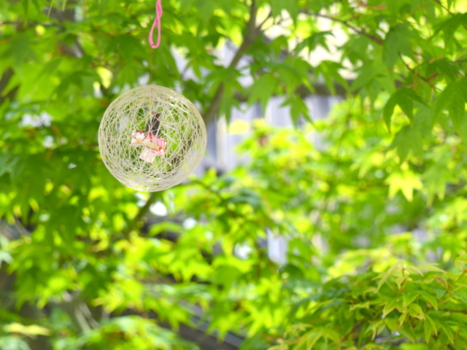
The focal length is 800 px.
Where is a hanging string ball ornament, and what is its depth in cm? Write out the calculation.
Location: (152, 138)
Edge pixels: (100, 149), (205, 127)
Span in the image = sqrt((205 - 100)^2 + (149 - 127)^2) = 107 px
Real span: about 10.0 cm
Depth = focal length * real span / span in the image = 800 * 10.0 / 107 = 74.8 cm
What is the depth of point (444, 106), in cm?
73.0
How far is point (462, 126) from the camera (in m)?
0.735
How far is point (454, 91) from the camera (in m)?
0.726
